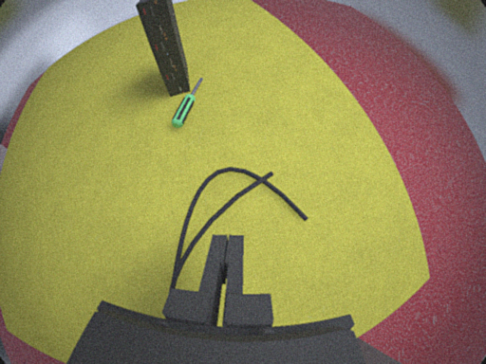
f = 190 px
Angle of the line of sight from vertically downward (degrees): 20
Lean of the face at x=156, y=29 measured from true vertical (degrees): 0
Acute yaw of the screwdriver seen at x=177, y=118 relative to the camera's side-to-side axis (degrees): 77
